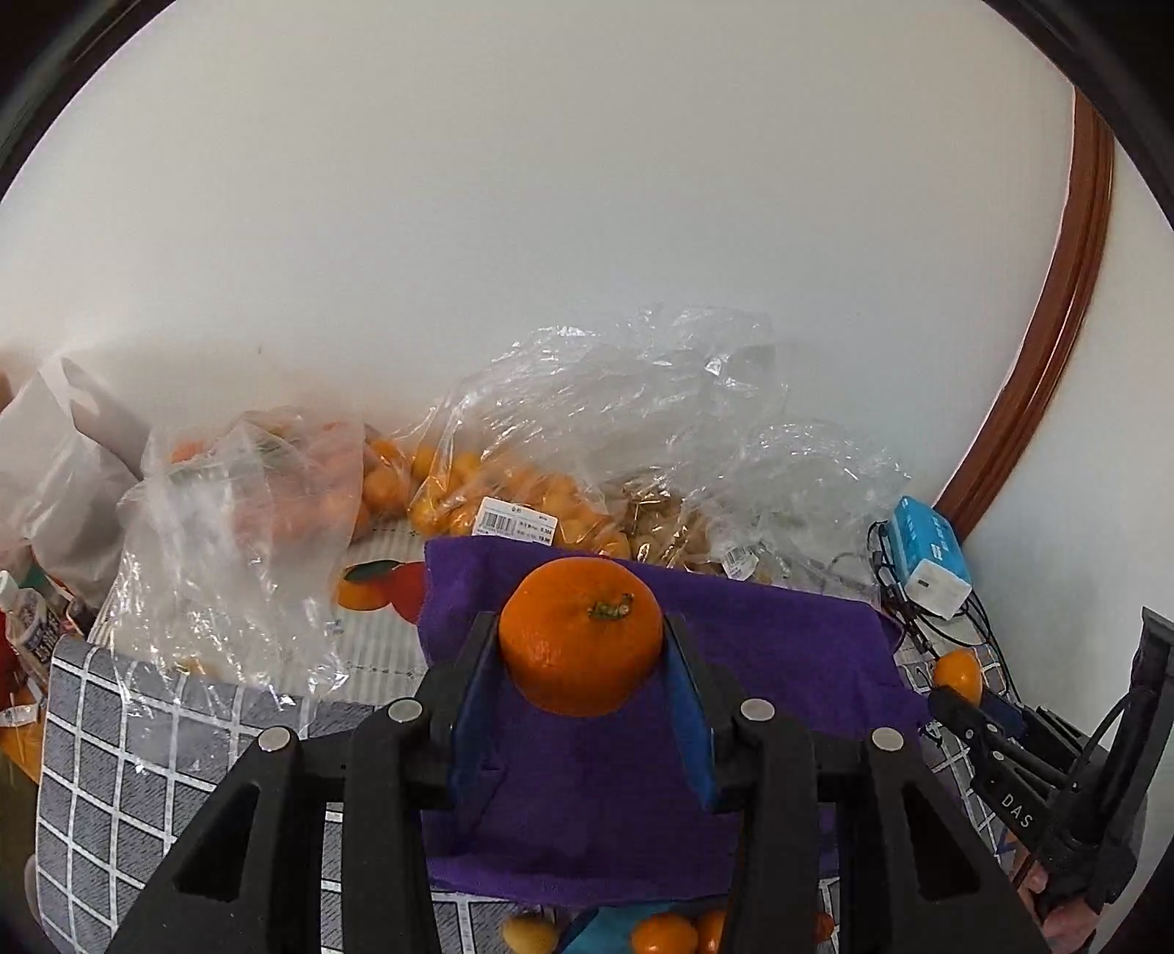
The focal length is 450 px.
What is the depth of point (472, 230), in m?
0.276
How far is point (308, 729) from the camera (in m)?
0.189
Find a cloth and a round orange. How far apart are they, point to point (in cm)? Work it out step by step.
Cloth: pixel (588, 816), depth ≈ 19.7 cm
Round orange: pixel (580, 634), depth ≈ 9.9 cm
Gap across the image ≈ 13.3 cm
Depth gap = 19.7 − 9.9 = 9.8 cm
Distance = √(gap across the image² + depth gap²) = √(13.3² + 9.8²) = 16.5 cm
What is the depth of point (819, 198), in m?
0.273
